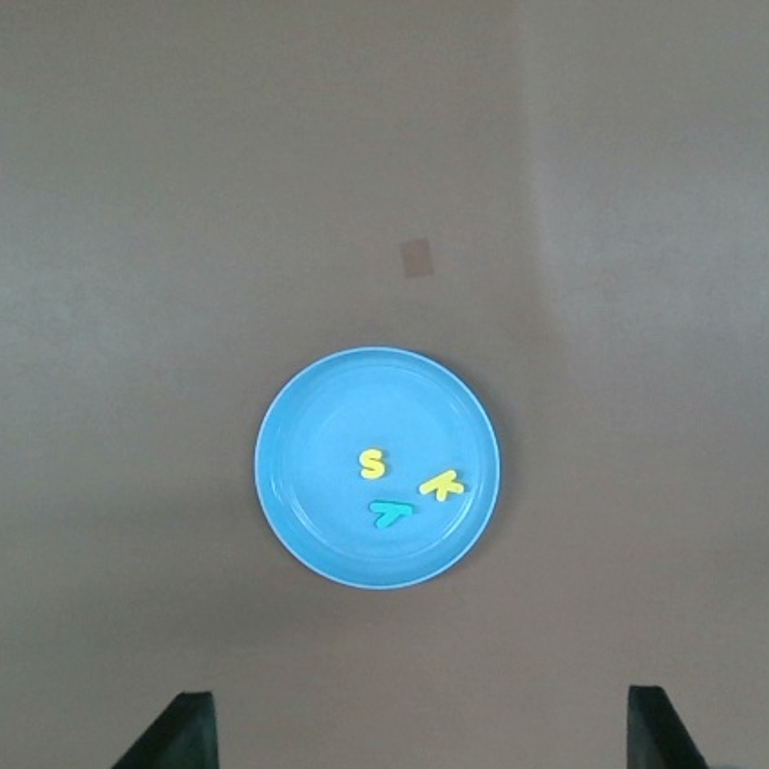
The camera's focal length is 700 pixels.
In the wrist-mounted camera's picture, how far above or below the tool's aim does the blue plate at column 365, row 435 appear? (in cm) No need to be exact. Format: JSON Positive means up.
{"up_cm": 3}
Give me the side offset to the blue plate at column 365, row 435, measured from the fingertips. (in cm) No need to be exact. Format: JSON Use signs: + is right.
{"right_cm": -8}
What's the depth of the blue plate at column 365, row 435 in this frame? (in cm) No need to be exact. Format: JSON
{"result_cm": 58}
